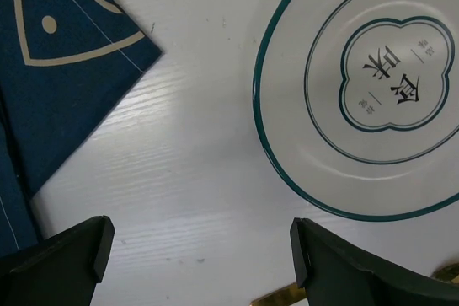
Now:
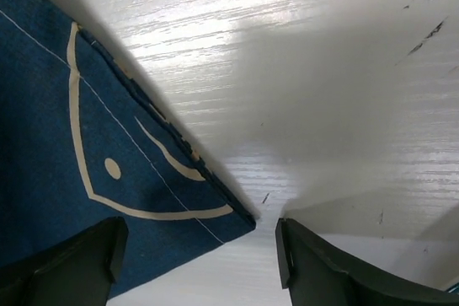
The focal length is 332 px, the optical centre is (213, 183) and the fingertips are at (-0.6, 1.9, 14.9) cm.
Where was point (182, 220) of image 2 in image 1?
[108, 54]
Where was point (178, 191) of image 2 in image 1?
[103, 26]
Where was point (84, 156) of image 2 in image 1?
[23, 21]
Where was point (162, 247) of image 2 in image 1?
[92, 87]
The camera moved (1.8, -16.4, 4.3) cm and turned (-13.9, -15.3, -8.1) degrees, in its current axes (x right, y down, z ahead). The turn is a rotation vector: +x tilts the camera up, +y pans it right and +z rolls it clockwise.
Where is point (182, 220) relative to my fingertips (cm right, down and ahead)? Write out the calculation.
In image 1: (108, 54)
Lens distortion: small
With the camera's turn undone = (108, 54) rotated by (13.9, 15.3, 8.1) degrees = (219, -51)
Parallax in y = -51 − 220 = -271 px
Pixels from centre = -51 − 183 = -234 px
Depth = (focal length × move down − pixels from centre × move ahead) ÷ parallax = (332 × (-16.4) − (-234) × 4.3) ÷ (-271) = (-5444.8 − (-1006.2)) ÷ (-271) = -4438.6 ÷ (-271) = 16.4 cm
Right of the camera = (x − centre x) × depth ÷ focal length = (182 − 213) × 16.4 ÷ 332 = -1.5 cm
Down from the camera = (y − centre y) × depth ÷ focal length = (220 − 183) × 16.4 ÷ 332 = 1.8 cm
From the fingertips = (right, down, depth) − fingertips = (-1.5, 1.8, 16.4) − (-0.6, 1.9, 14.9) = (-0.9, -0.1, 1.5) cm
Between the fingers? maybe
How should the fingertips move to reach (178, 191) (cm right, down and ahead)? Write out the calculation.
In image 1: (103, 26)
Lens distortion: small
With the camera's turn undone = (103, 26) rotated by (13.9, 15.3, 8.1) degrees = (217, -87)
Parallax in y = -87 − 191 = -278 px
Pixels from centre = -87 − 183 = -270 px
Depth = (focal length × move down − pixels from centre × move ahead) ÷ parallax = (332 × (-16.4) − (-270) × 4.3) ÷ (-278) = (-5444.8 − (-1161)) ÷ (-278) = -4283.8 ÷ (-278) = 15.4 cm
Right of the camera = (x − centre x) × depth ÷ focal length = (178 − 213) × 15.4 ÷ 332 = -1.6 cm
Down from the camera = (y − centre y) × depth ÷ focal length = (191 − 183) × 15.4 ÷ 332 = 0.4 cm
From the fingertips = (right, down, depth) − fingertips = (-1.6, 0.4, 15.4) − (-0.6, 1.9, 14.9) = (-1.0, -1.5, 0.5) cm
Between the fingers? maybe
